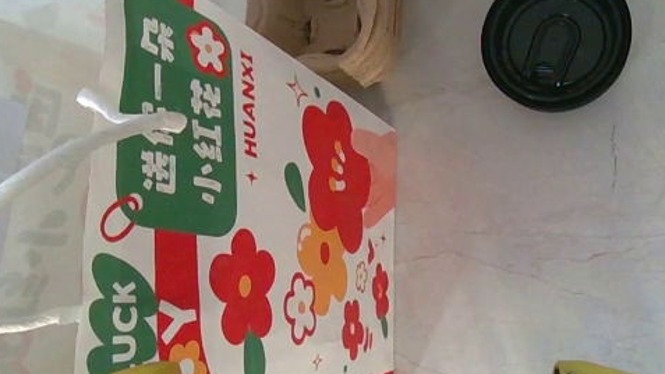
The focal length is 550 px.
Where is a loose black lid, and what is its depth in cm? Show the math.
Pixel: (556, 35)
Opposite edges: (481, 37), (630, 37)
Span in pixels = 630 - 481 = 149 px
True span: about 9.0 cm
Distance = focal length * true span / span in pixels = 550 * 9.0 / 149 = 33.2 cm
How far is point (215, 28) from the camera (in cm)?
23.9
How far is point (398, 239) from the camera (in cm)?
40.6
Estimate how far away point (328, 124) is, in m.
0.32
